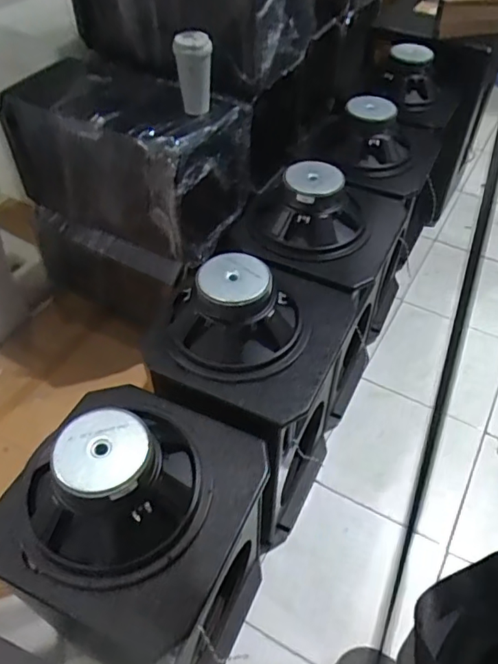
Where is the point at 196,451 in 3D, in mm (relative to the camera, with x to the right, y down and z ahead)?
(-84, 192, 859)

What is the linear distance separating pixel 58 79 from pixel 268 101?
1.884 ft

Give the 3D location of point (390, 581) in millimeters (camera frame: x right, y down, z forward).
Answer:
(346, 609, 1293)

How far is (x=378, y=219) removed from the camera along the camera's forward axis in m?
1.251

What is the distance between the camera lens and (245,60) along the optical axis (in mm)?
1316

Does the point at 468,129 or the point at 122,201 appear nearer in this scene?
the point at 122,201

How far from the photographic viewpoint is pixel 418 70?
1671mm

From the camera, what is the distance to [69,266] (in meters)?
1.739

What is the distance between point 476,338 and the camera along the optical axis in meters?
1.763

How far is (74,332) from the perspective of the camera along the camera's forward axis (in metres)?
1.746

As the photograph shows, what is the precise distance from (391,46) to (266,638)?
178.0 centimetres

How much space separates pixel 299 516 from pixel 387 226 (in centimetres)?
75.9

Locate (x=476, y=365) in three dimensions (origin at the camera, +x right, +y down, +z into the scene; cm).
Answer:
(73.3, 10.8, 170.2)

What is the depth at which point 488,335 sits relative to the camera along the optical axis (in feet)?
5.891

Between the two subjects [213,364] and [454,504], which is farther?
[454,504]

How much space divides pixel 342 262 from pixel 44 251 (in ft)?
3.427

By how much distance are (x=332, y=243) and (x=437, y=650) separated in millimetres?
905

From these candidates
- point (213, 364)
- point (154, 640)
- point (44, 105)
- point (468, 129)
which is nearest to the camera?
point (154, 640)

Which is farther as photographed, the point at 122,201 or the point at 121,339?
the point at 121,339

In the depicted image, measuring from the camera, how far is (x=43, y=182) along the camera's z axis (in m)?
1.520

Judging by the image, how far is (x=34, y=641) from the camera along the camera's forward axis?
112.9cm

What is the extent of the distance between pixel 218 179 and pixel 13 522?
0.963m

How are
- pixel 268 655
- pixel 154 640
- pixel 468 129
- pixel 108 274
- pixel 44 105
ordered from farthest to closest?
pixel 468 129, pixel 108 274, pixel 44 105, pixel 268 655, pixel 154 640
